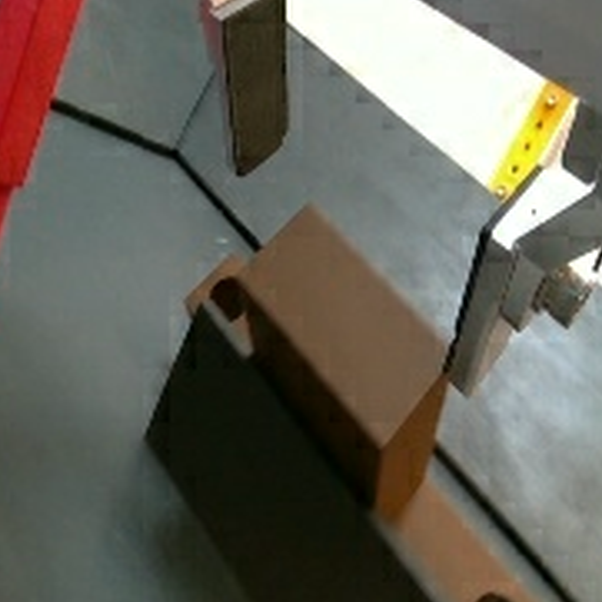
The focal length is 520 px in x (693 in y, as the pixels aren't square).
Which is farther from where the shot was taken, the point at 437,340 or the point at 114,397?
the point at 114,397

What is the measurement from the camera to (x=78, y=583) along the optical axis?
14.2 cm

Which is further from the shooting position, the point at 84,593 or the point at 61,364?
the point at 61,364

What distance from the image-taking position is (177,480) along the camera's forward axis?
19.4cm

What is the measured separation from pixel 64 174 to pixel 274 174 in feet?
0.698

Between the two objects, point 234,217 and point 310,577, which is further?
point 234,217

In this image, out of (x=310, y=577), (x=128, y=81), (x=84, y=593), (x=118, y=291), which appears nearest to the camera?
(x=84, y=593)

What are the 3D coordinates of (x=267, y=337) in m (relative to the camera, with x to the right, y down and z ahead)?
(-0.010, 0.008, 0.156)

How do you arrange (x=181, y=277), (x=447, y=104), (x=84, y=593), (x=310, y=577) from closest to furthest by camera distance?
(x=84, y=593) → (x=310, y=577) → (x=181, y=277) → (x=447, y=104)

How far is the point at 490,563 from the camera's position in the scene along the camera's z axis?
0.185 m

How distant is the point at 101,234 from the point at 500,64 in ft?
1.690

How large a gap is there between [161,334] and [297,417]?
0.415 ft

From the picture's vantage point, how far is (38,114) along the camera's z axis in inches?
6.79

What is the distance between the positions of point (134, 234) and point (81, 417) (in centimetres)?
16.3

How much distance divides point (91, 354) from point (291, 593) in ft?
0.380

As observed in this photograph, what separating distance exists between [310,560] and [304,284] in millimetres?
66

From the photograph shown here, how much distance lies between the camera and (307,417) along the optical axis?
0.161 m

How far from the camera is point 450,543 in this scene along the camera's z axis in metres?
0.187

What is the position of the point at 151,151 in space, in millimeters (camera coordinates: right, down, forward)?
(-140, -105, 500)

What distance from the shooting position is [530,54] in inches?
2.60

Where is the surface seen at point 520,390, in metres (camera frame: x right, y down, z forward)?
(0.170, 0.052, 0.394)

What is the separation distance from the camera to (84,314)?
241 millimetres

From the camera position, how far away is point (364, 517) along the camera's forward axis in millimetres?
153
